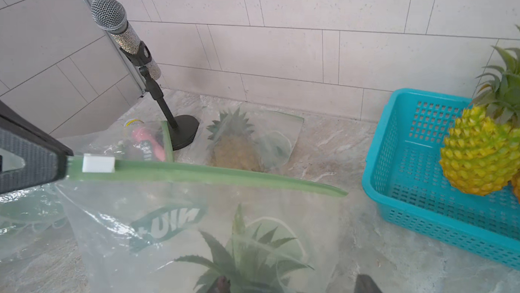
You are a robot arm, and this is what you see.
Does the teal basket at [390, 145] lie on the left-hand or right-hand side of the gripper? Reply in plain English.
Answer: Right.
Project the fingertip-to-teal basket at [390, 145] vector onto the approach axis: how long is it? Reply in plain English.
Answer: Roughly 36.4 cm ahead of the tips.
sideways offset the white slider at [99, 163] vs gripper
Reply in plain English.
Answer: Estimate: 11.3 cm to the left.
